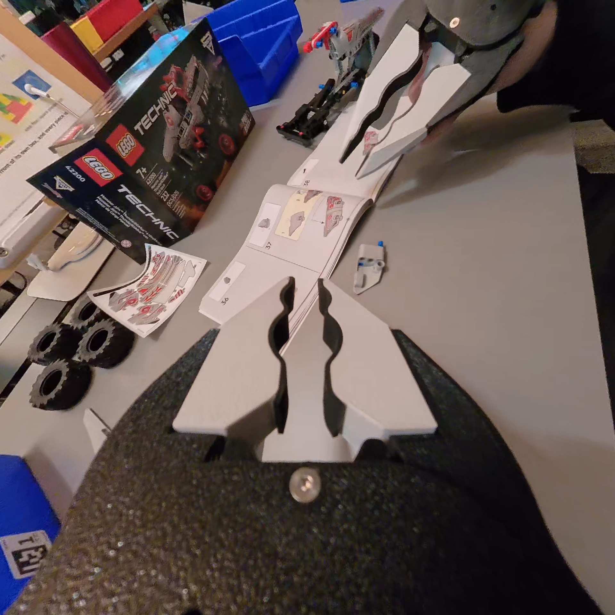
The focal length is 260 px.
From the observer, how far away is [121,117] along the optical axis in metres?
0.276

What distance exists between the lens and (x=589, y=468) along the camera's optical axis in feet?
0.461

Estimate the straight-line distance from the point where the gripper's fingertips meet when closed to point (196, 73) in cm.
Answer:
39.0

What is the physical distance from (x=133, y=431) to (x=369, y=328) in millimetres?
77

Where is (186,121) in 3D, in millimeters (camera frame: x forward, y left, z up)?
(343, 161, 247)

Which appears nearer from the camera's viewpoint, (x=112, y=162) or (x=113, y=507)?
(x=113, y=507)

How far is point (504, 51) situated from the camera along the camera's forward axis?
180mm

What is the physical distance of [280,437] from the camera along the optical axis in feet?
0.662

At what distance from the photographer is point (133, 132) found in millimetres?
287

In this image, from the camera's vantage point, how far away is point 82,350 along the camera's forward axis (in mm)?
291

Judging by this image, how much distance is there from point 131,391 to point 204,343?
248 millimetres

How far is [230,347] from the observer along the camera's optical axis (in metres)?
0.088

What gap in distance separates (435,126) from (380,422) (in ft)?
0.798

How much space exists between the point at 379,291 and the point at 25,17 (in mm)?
2542

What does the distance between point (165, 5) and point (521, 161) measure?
503.3 cm

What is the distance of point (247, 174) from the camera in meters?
0.398

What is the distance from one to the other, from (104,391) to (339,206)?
0.325 metres

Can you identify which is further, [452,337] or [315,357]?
[315,357]

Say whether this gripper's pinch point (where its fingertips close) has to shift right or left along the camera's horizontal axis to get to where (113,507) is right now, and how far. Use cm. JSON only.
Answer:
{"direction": "left", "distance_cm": 3.7}

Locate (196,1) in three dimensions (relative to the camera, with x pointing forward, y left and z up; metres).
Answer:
(2.579, 1.109, 3.062)

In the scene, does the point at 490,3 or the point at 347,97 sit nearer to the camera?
the point at 490,3

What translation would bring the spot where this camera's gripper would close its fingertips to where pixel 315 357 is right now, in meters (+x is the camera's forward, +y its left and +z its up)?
(0.070, -0.007, -0.057)

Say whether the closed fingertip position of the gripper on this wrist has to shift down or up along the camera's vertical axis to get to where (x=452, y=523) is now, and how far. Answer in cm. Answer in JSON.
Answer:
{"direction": "down", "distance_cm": 5.2}

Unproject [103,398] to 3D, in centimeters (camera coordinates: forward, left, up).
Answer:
(28.0, 22.2, -9.9)

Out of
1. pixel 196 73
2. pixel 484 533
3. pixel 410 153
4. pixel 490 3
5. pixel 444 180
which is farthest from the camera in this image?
pixel 196 73

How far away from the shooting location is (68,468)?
253 millimetres

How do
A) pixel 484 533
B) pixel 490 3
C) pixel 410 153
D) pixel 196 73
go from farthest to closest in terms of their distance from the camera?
pixel 196 73 → pixel 410 153 → pixel 490 3 → pixel 484 533
